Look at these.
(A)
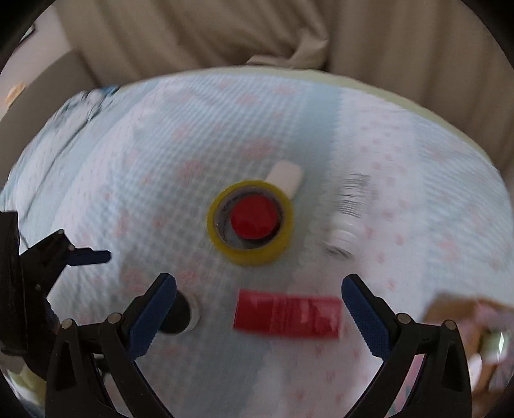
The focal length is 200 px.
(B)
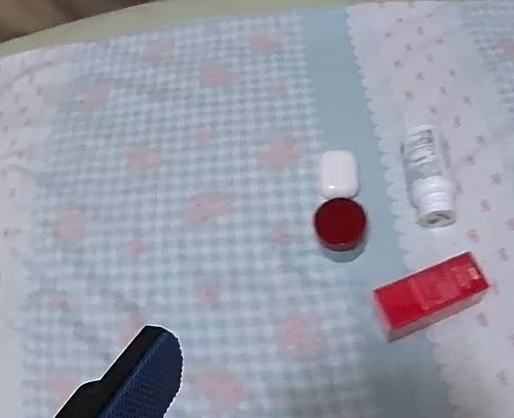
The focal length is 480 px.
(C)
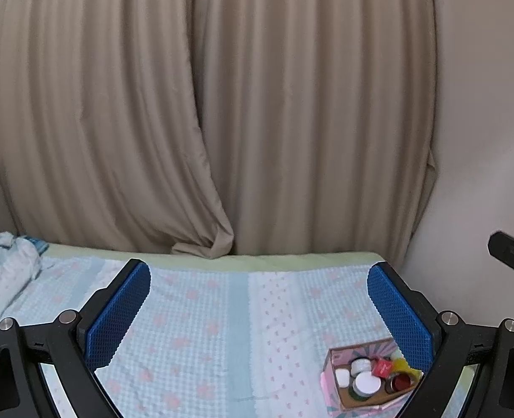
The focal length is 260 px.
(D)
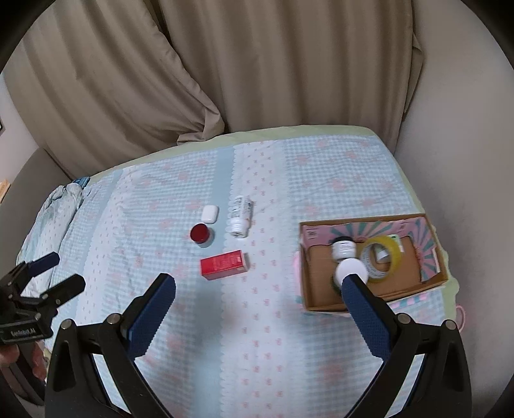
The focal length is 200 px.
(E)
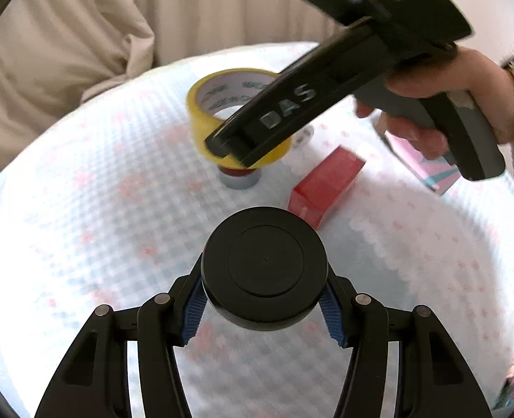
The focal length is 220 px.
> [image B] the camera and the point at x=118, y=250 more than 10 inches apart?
Yes.
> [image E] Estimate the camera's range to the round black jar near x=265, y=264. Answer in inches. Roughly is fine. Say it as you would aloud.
Three inches.
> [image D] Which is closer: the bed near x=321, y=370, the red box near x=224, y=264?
The bed.
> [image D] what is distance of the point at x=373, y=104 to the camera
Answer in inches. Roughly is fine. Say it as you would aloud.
Twenty-six inches.
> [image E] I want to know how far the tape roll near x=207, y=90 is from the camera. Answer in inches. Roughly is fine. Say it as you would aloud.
Six inches.
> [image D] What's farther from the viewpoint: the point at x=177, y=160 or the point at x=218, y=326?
The point at x=177, y=160.
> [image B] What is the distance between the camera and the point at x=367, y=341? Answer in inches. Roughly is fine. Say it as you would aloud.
Seventeen inches.
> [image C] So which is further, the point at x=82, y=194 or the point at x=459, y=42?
The point at x=82, y=194.
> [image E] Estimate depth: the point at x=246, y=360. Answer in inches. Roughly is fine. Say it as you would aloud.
Six inches.
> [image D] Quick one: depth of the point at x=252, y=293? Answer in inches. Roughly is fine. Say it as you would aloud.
Seventeen inches.
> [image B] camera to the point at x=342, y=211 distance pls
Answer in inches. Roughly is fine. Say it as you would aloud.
Eighteen inches.
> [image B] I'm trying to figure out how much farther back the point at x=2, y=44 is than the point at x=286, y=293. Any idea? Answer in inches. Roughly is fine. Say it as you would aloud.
Fourteen inches.
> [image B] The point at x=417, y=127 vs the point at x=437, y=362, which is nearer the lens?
The point at x=437, y=362.
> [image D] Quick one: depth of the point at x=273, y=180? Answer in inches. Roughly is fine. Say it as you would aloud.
Twenty-three inches.
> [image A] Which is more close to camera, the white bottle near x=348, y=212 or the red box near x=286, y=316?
The red box.
